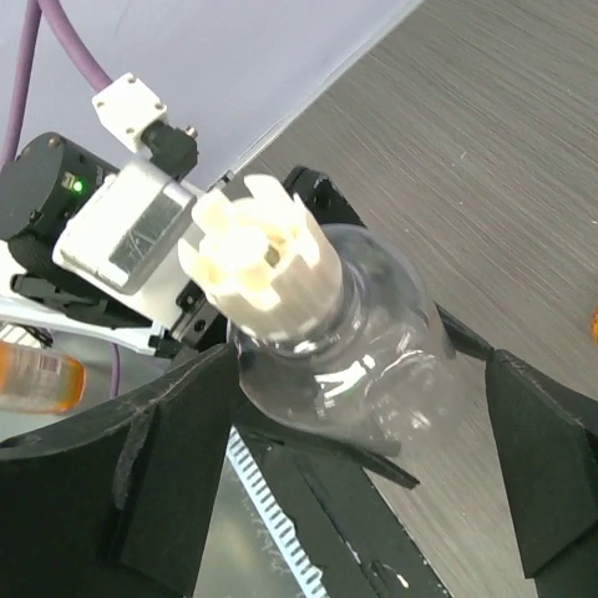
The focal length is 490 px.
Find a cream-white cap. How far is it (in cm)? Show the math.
Pixel: (264, 264)
Opposite edges: (208, 193), (316, 325)
Span in pixels = sqrt((316 - 208)**2 + (325 - 193)**2) = 171 px
Real span ~ 3.9 cm
Distance = focal length * real span / span in pixels = 490 * 3.9 / 171 = 11.2 cm
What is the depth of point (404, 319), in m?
0.15
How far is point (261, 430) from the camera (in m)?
0.21
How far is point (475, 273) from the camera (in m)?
0.56
